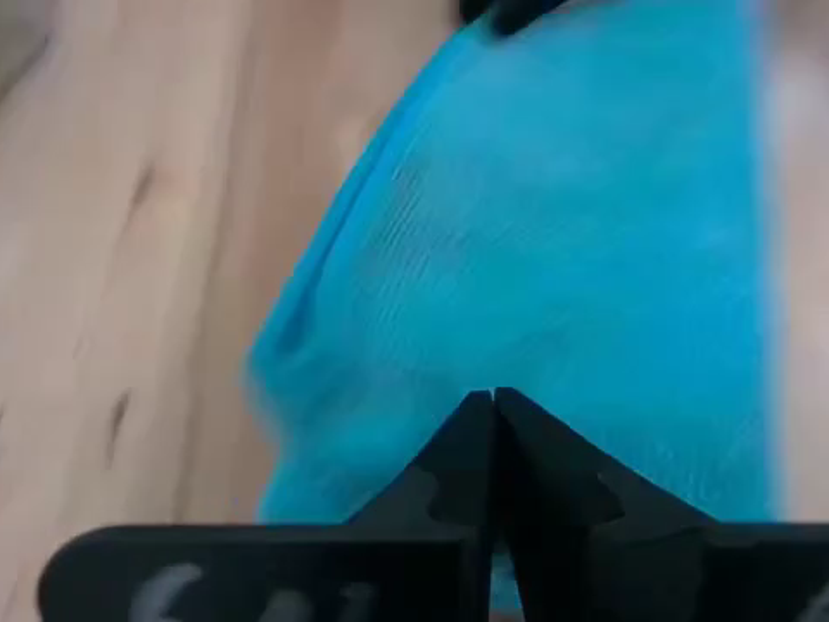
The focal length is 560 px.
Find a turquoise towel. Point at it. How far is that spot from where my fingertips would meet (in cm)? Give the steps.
Where the fingertips would meet: pixel (488, 415), depth ≈ 11.0 cm
Turquoise towel: pixel (532, 260), depth ≈ 15.4 cm
Forward = object depth − fingertip depth = 15.4 − 11.0 = 4.4 cm
Right of the fingertips ≈ 1.6 cm
Down from the fingertips ≈ -3.5 cm
Total distance = √(forward² + right² + down²) = √(4.4² + 1.6² + (-3.5)²) = 5.8 cm
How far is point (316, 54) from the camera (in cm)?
21.4
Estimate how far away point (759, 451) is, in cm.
12.6
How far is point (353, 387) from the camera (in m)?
0.133
